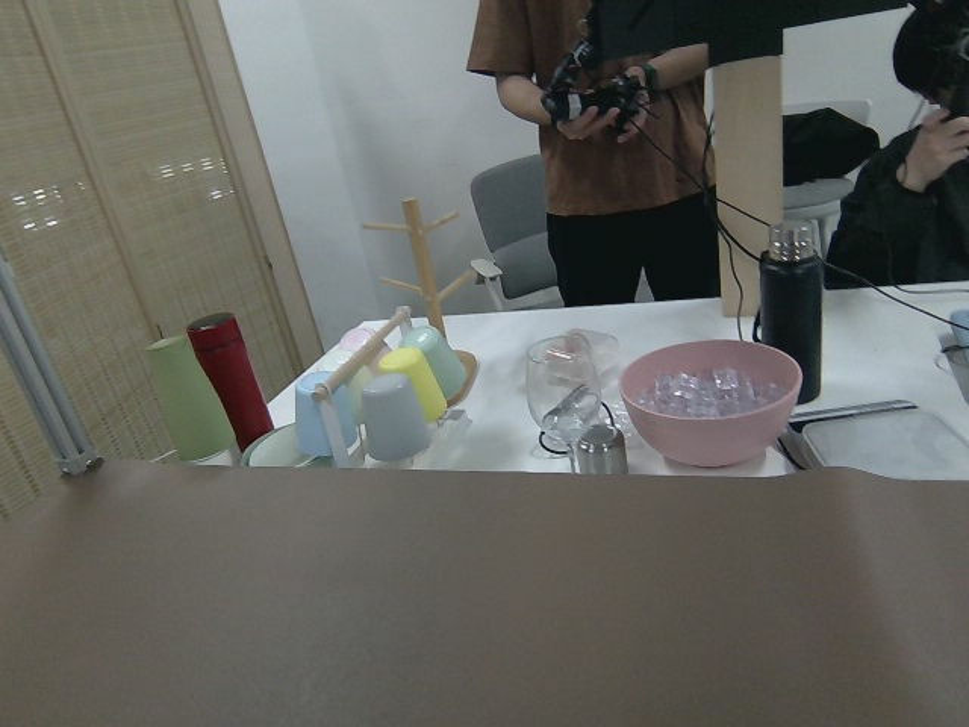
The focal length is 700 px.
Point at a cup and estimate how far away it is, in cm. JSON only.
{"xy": [398, 432], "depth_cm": 78.7}
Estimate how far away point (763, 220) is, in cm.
108.2
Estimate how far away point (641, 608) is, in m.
0.50
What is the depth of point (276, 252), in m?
2.11
